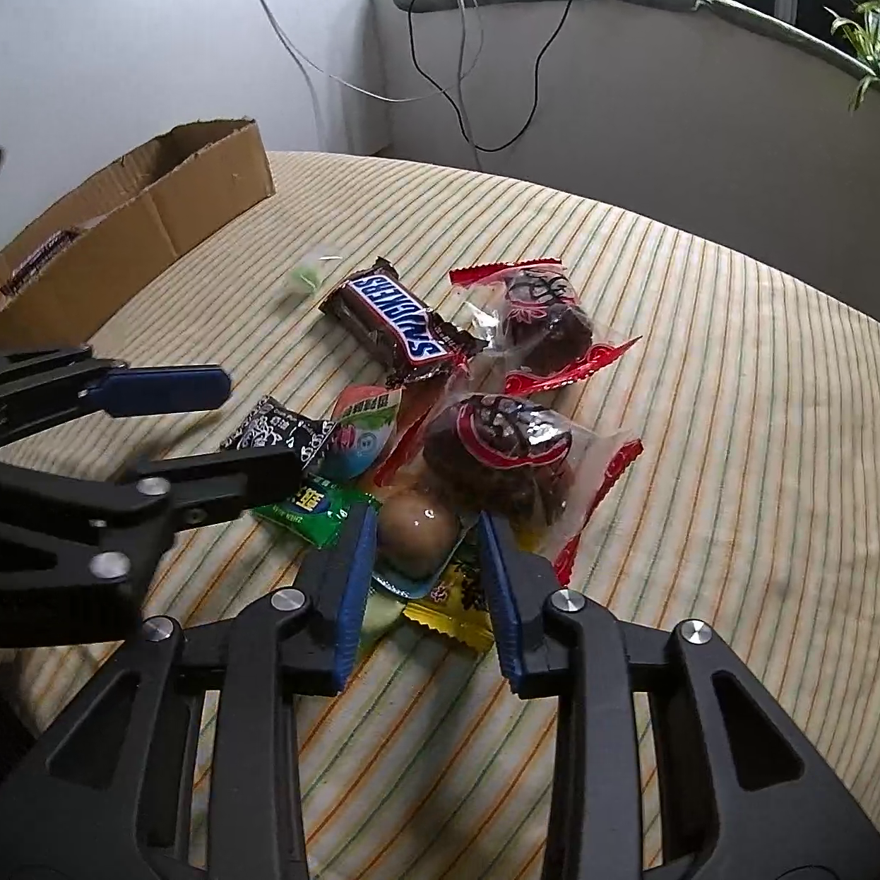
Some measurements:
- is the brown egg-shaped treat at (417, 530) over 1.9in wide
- No
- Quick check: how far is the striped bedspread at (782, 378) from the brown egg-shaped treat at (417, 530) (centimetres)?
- About 18.3cm, straight-line.
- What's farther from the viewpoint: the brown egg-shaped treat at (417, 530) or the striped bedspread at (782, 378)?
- Looks like the striped bedspread.
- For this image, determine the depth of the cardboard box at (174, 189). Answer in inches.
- The depth is 8.8in.
